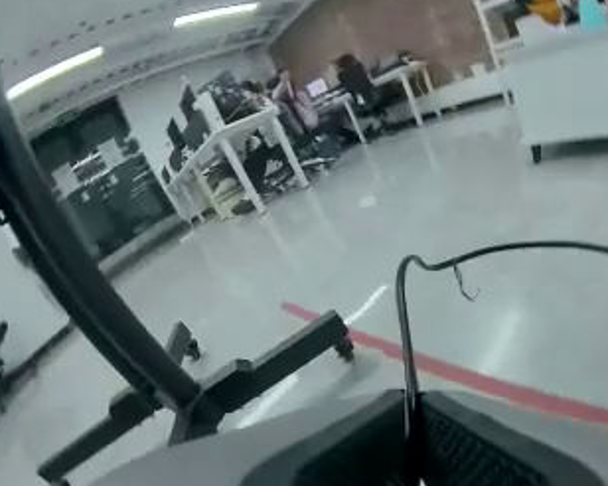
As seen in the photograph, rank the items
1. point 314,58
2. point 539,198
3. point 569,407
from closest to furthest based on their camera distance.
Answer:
point 569,407 < point 539,198 < point 314,58

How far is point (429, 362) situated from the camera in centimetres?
44.0

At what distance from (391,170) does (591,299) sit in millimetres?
1634

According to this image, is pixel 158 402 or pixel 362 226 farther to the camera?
pixel 362 226

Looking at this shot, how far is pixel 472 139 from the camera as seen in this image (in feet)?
5.523

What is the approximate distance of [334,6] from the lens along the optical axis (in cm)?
401.5

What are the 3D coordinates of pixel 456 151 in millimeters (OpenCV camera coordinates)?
(885, -574, 1578)

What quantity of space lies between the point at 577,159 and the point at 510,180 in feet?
0.910

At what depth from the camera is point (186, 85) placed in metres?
2.629

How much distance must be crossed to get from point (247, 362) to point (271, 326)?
336mm

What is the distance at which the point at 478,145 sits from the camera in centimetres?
148.6

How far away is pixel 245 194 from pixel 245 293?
7.222ft

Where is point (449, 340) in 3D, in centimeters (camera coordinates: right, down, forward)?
(24.3, 17.4, 45.5)

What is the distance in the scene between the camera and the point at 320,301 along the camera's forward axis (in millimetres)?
821

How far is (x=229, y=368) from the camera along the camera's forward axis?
489 mm

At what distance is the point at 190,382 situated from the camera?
0.466 meters

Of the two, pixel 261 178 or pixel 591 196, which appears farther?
pixel 261 178
